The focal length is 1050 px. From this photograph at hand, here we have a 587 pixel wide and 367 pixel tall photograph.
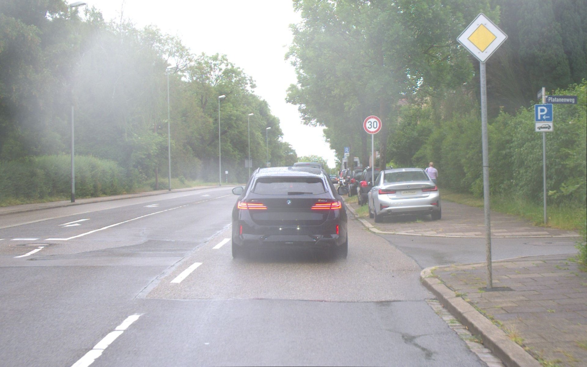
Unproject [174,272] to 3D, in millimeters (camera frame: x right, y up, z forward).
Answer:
(-1590, -1248, 14234)

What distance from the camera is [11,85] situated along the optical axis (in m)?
46.5

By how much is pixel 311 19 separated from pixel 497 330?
85.3ft

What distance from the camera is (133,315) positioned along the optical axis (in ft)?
33.5

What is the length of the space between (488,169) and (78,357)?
107 ft

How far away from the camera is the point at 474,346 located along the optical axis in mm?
8754

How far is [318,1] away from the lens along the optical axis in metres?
33.6

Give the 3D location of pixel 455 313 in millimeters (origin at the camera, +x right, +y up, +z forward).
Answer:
(1694, -1371, 10816)

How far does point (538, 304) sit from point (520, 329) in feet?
8.09

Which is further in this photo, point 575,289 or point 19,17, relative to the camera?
point 19,17

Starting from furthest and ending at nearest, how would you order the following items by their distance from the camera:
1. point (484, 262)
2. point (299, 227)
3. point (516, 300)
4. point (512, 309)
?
1. point (299, 227)
2. point (484, 262)
3. point (516, 300)
4. point (512, 309)

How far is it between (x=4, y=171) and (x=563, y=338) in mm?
40920

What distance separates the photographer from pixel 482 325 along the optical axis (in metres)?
9.58

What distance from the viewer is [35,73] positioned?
1857 inches

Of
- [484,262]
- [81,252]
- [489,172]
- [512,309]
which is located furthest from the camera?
[489,172]

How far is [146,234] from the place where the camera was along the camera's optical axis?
72.2ft

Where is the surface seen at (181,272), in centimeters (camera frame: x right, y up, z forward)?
(-150, -125, 1430)

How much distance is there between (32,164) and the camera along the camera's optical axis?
164 ft

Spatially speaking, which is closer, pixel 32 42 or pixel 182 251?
pixel 182 251

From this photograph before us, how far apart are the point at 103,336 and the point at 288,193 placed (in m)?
7.27

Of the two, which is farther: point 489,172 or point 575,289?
point 489,172

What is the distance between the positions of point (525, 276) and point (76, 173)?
48.2 metres

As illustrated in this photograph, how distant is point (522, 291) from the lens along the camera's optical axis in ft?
37.3
